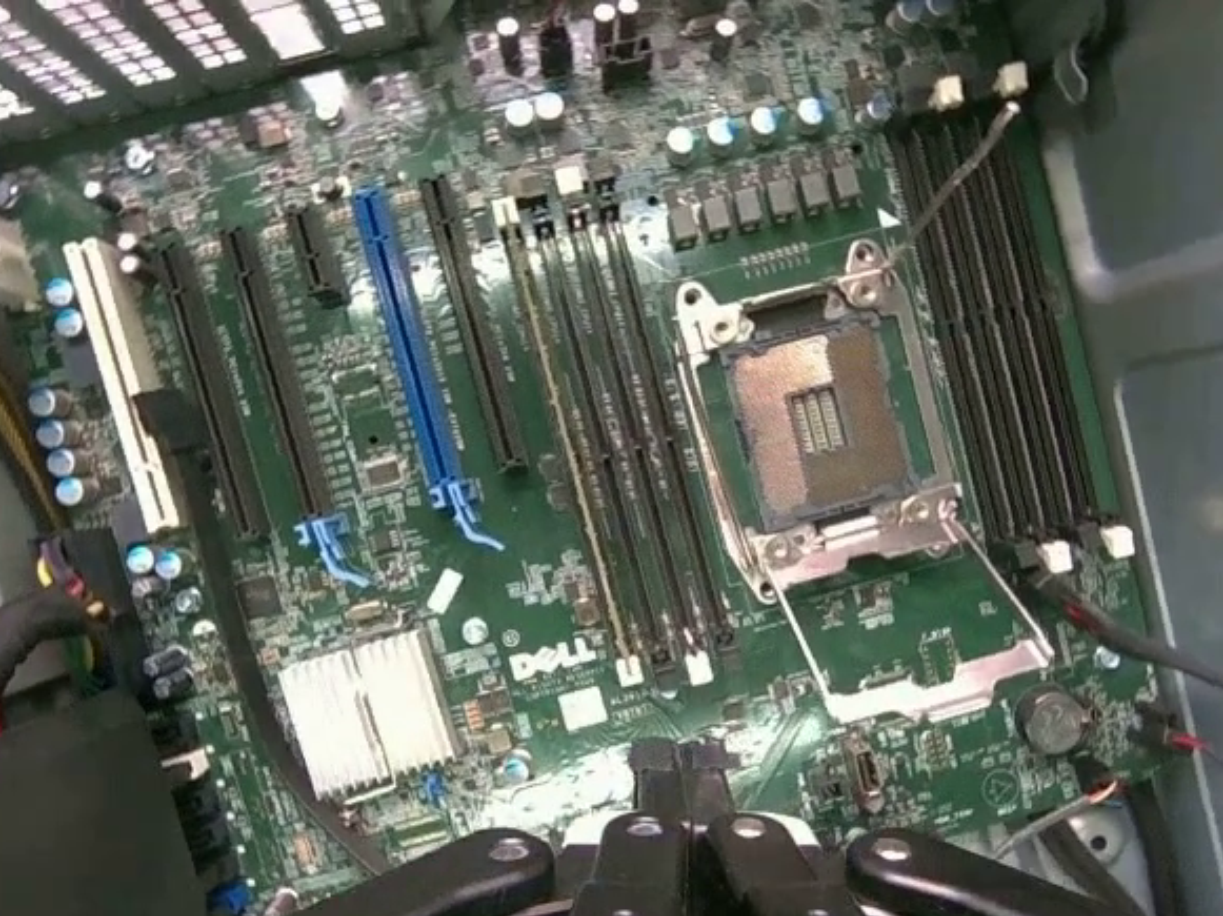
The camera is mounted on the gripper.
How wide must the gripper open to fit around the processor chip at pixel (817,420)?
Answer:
1.9 inches
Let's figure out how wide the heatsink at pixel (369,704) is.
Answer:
1.8 inches
